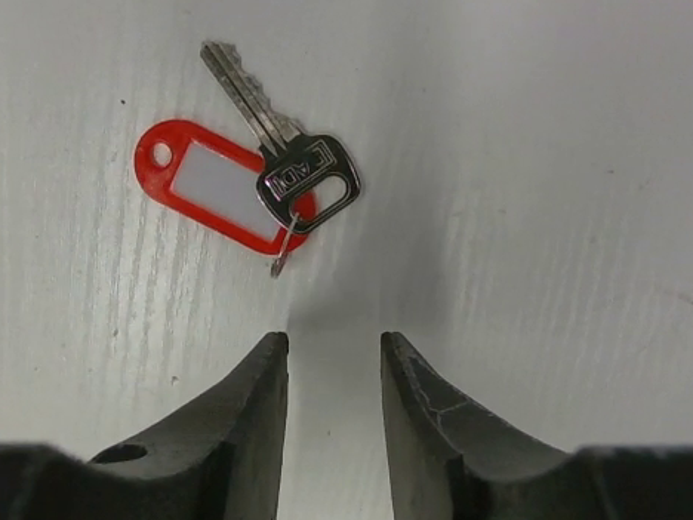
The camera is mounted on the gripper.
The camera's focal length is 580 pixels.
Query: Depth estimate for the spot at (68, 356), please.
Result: The depth of the spot at (68, 356) is 0.159 m.
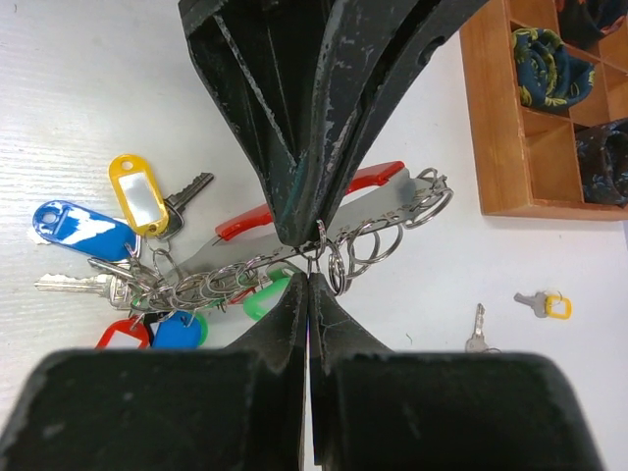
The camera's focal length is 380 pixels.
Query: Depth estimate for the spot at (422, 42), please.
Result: The depth of the spot at (422, 42) is 0.090 m.
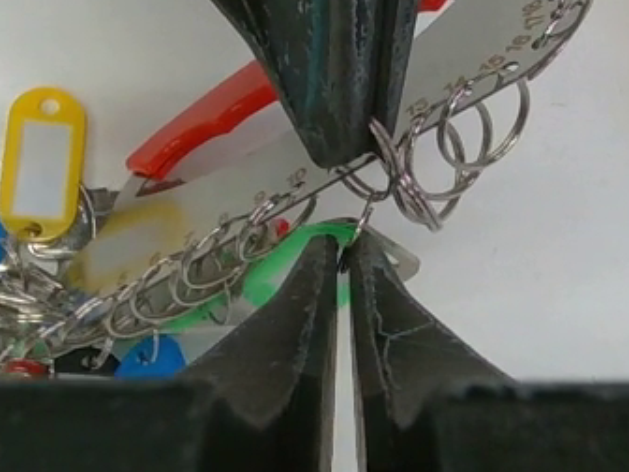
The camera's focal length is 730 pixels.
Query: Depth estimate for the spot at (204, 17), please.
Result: The depth of the spot at (204, 17) is 0.249 m.
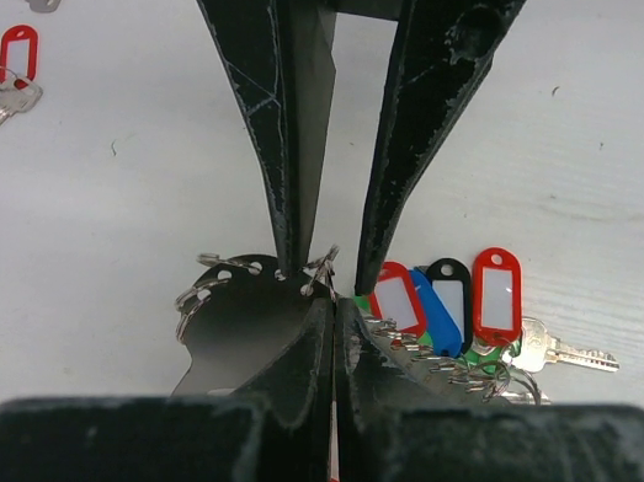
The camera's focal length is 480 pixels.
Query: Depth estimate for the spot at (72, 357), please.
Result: The depth of the spot at (72, 357) is 0.242 m.
